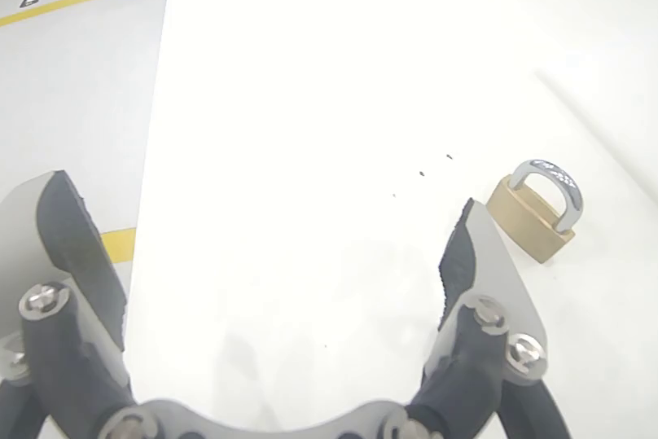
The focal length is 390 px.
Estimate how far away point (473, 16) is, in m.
0.327
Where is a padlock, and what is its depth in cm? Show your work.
Position in the image: (518, 210)
Edges: (509, 175), (572, 238)
Span in pixels = √((572 - 509)² + (238 - 175)²) = 89 px
True span ≈ 4.4 cm
Distance = focal length · true span / span in pixels = 390 · 4.4 / 89 = 19.3 cm
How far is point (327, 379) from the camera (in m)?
0.208
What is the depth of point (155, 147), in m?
0.324
